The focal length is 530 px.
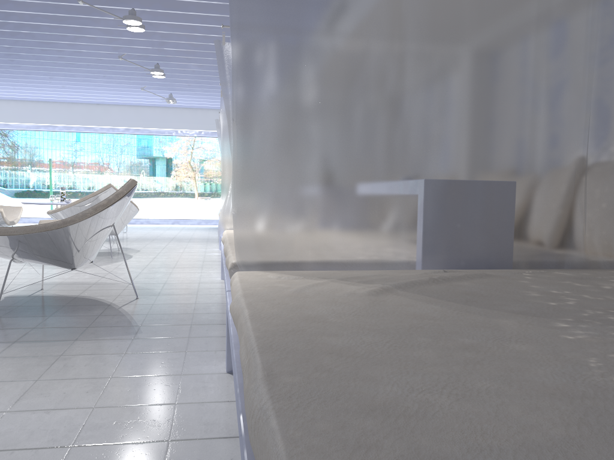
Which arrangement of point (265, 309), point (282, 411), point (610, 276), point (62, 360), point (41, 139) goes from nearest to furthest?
point (282, 411), point (265, 309), point (610, 276), point (62, 360), point (41, 139)

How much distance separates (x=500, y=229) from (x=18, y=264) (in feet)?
14.1

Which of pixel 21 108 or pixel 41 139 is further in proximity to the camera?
pixel 41 139

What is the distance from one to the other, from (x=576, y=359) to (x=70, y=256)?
9.29ft

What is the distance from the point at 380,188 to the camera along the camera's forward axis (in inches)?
83.7

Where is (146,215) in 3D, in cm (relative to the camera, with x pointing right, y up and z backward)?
(-387, 34, -1279)

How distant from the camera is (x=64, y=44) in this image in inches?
263

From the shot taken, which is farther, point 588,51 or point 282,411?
point 588,51

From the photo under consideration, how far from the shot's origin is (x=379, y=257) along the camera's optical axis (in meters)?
2.14

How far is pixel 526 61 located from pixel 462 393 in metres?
1.85

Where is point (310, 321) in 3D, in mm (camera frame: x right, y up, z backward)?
(7, -198, -1144)

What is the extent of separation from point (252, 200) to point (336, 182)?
332 millimetres

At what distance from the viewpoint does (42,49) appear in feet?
22.9

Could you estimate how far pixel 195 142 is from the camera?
12.9m

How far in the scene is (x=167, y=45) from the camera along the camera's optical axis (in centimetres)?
656

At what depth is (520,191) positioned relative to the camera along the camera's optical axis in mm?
2243

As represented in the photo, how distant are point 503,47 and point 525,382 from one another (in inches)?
69.7

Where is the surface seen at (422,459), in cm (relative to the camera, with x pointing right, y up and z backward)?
(12, -24, -55)

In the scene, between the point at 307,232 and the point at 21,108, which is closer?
the point at 307,232

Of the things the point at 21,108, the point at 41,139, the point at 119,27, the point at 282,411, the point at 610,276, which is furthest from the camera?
the point at 41,139

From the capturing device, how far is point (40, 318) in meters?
2.80

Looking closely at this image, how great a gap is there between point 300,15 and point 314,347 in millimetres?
1490

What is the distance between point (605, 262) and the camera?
2.29 metres
